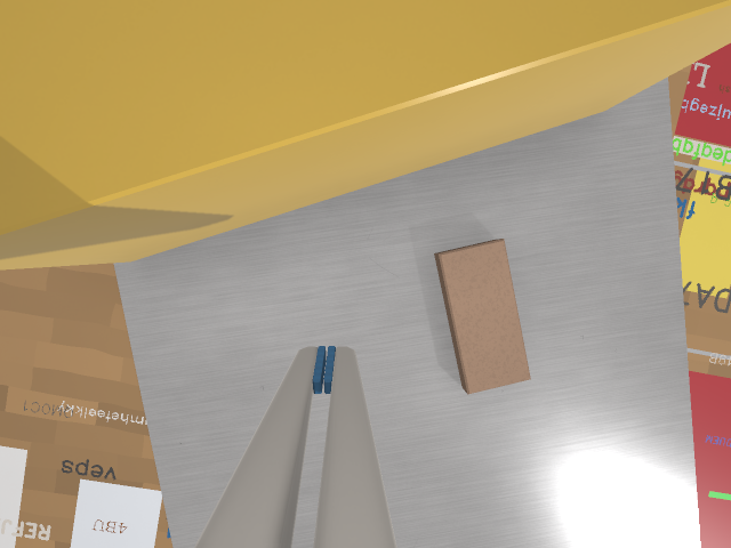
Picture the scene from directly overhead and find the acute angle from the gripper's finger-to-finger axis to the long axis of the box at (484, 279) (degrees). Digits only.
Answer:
77
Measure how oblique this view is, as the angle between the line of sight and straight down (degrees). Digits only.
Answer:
5
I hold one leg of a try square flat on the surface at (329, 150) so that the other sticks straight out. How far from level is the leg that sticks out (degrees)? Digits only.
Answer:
0
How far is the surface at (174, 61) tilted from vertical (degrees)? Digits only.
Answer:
90
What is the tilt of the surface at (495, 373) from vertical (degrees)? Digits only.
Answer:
90
